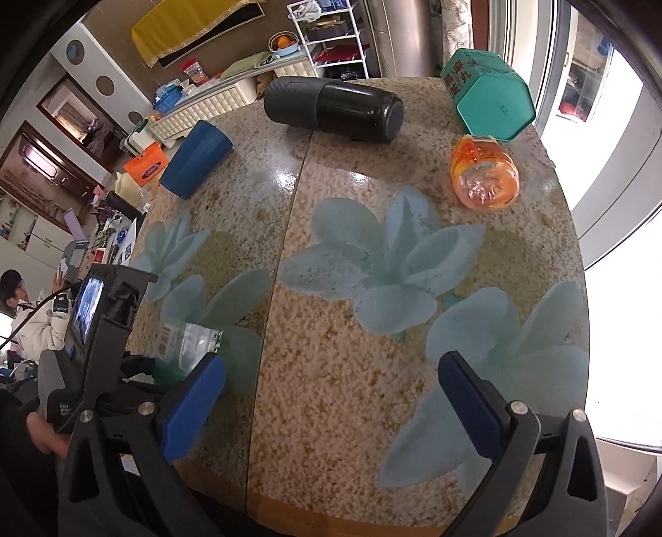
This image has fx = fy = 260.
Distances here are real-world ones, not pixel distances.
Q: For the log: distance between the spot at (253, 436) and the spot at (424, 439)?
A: 15.8 cm
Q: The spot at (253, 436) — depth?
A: 20.5 cm
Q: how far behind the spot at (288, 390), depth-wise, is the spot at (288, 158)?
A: 9.5 cm
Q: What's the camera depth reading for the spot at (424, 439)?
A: 17.0 cm
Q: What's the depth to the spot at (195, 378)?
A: 8.5 cm
